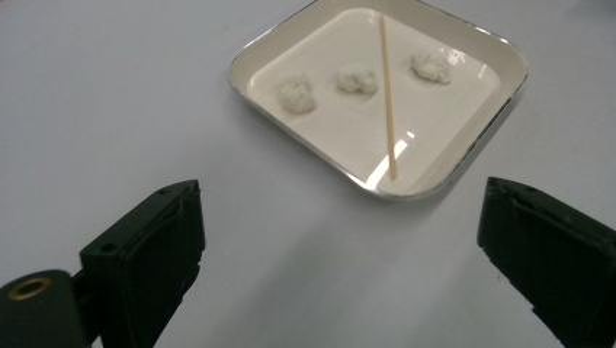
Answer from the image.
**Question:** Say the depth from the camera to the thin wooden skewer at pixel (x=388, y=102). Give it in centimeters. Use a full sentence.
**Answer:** The estimated depth of the thin wooden skewer at pixel (x=388, y=102) from the camera is 20.2cm.

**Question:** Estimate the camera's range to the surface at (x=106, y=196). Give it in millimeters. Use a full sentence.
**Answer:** The surface at (x=106, y=196) sits 175mm from the camera.

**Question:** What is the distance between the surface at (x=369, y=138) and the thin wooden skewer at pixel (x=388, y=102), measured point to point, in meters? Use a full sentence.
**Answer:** The Euclidean distance from the surface at (x=369, y=138) to the thin wooden skewer at pixel (x=388, y=102) measures 0.031m.

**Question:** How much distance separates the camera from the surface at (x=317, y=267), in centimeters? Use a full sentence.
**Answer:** Relative to the camera, the surface at (x=317, y=267) sits at a depth of 15.3cm.

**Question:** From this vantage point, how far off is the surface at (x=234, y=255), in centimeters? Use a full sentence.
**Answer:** Seen from the camera, the surface at (x=234, y=255) lies at a depth of 15.7cm.

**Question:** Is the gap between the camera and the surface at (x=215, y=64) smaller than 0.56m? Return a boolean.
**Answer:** true

